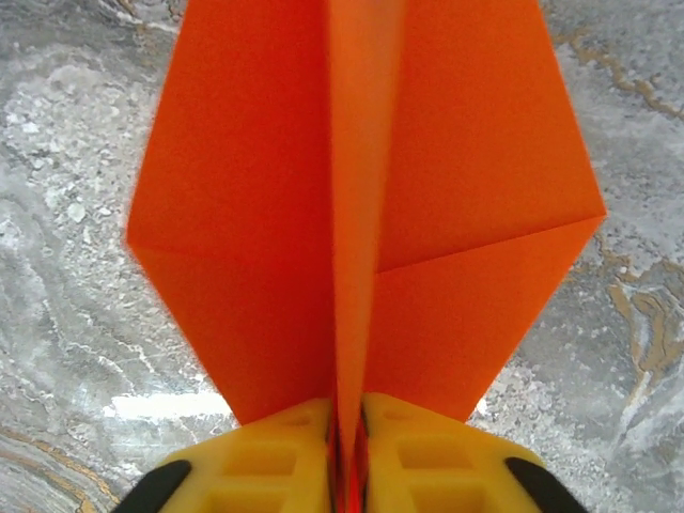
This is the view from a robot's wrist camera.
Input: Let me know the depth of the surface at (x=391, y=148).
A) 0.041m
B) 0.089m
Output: B
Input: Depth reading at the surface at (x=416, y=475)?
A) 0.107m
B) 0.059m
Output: B
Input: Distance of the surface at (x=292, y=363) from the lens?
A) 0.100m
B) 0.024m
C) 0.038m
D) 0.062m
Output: A
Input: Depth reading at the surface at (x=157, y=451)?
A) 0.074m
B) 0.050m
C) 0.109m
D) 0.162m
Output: C
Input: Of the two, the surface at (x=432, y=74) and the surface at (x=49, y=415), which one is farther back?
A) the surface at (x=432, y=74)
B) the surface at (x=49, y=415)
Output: B
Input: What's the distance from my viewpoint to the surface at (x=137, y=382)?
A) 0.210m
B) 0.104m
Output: B
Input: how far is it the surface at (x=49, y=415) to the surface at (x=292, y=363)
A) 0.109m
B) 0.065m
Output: B
